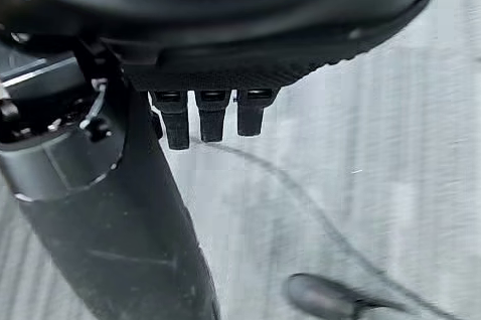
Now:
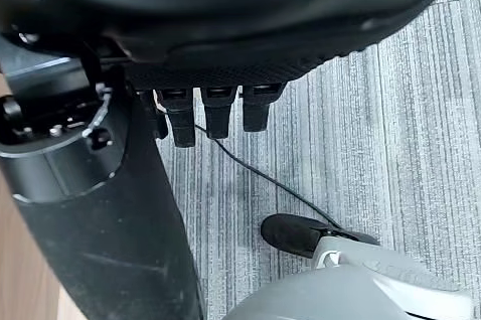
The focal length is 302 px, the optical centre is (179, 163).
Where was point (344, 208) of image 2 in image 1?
hidden
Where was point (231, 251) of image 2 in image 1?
hidden
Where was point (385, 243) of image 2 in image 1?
hidden
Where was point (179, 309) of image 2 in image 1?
on the gripper
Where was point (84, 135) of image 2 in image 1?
moved
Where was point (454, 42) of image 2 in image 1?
hidden
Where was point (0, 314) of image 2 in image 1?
out of view
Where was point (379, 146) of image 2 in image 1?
hidden
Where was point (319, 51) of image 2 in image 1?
on the gripper
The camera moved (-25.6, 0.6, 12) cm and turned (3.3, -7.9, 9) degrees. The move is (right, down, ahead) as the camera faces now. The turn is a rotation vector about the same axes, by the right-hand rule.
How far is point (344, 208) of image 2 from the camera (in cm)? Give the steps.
Match in image 1: hidden, so can't triangulate
Depth by eye ≈ 53.5 cm
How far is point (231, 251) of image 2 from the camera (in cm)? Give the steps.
Match in image 1: hidden, so can't triangulate
Depth by eye ≈ 59.8 cm
